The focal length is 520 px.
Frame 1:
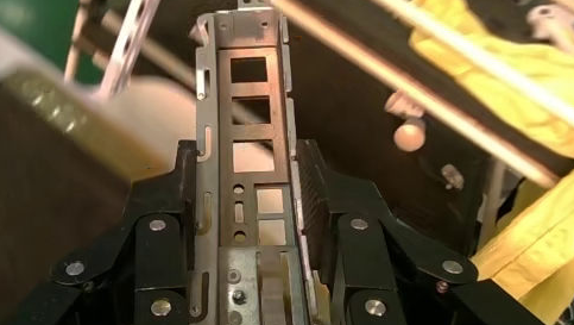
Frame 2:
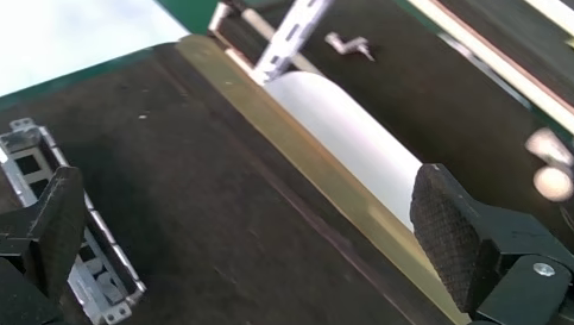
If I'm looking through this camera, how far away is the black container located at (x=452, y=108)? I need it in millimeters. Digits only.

1447

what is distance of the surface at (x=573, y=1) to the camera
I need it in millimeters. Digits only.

1140

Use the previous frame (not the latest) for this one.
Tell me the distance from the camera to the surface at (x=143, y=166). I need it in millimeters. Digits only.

438

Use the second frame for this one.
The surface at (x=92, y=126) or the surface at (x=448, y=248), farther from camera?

surface at (x=92, y=126)

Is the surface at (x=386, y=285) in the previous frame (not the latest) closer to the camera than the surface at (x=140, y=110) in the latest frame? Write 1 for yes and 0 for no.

1

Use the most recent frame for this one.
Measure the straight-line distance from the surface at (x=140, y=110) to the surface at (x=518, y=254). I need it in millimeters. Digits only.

314

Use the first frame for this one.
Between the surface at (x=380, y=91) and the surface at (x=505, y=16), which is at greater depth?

surface at (x=380, y=91)

